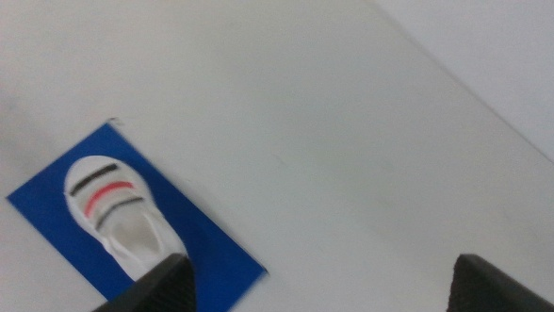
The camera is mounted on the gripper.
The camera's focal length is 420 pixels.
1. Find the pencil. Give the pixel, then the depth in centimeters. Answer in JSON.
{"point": null, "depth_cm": null}
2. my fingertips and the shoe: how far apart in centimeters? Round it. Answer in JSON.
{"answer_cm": 25}
